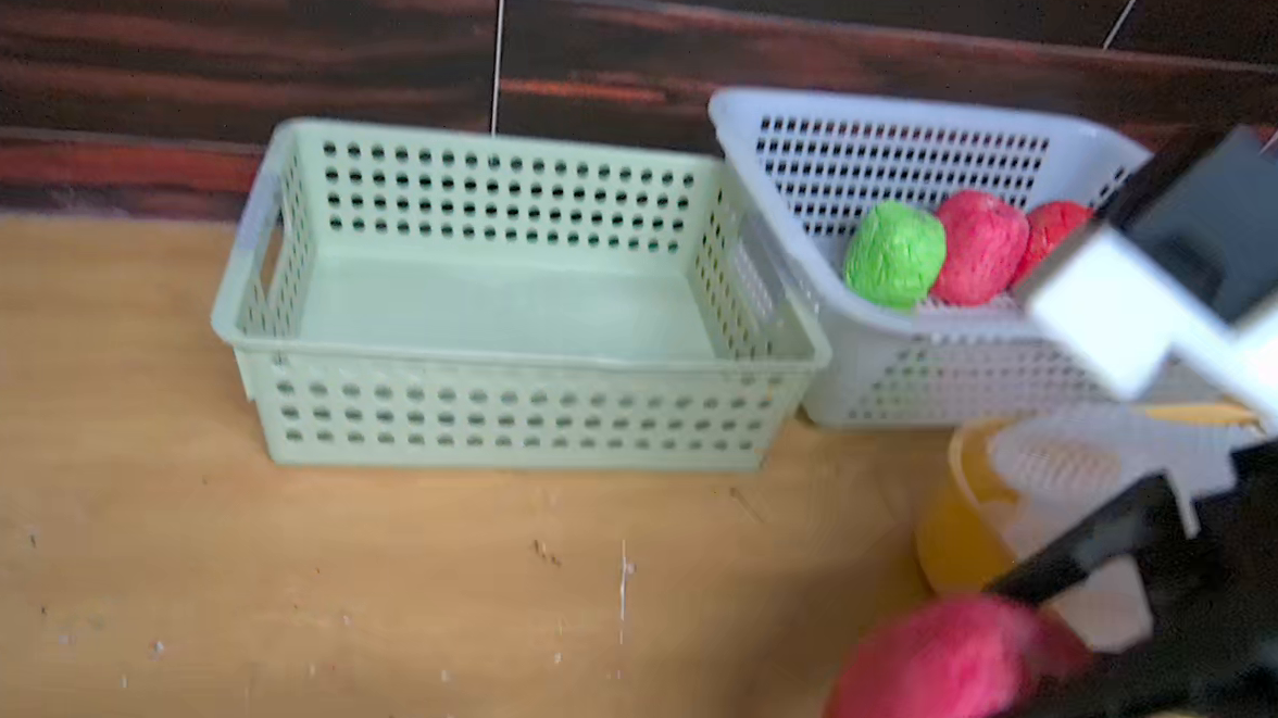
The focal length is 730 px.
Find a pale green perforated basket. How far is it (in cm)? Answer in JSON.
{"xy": [488, 301], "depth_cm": 48.1}
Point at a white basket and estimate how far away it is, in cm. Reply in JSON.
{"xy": [944, 365], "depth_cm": 39.1}
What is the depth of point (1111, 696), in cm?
15.8
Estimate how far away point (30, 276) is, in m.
0.440
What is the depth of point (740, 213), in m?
0.454
